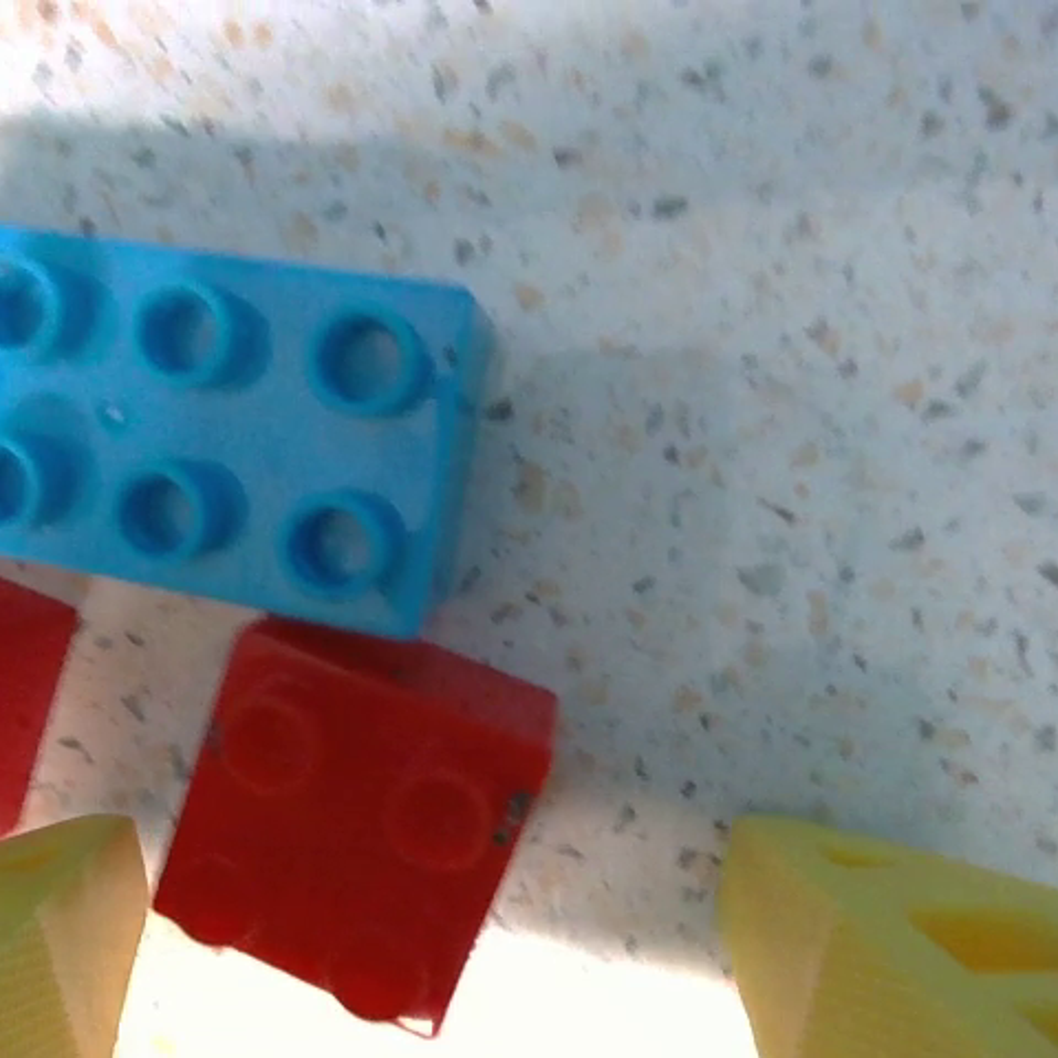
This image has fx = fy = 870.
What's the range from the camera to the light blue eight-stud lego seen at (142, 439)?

around 80 millimeters

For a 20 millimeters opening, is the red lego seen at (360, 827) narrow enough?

nope

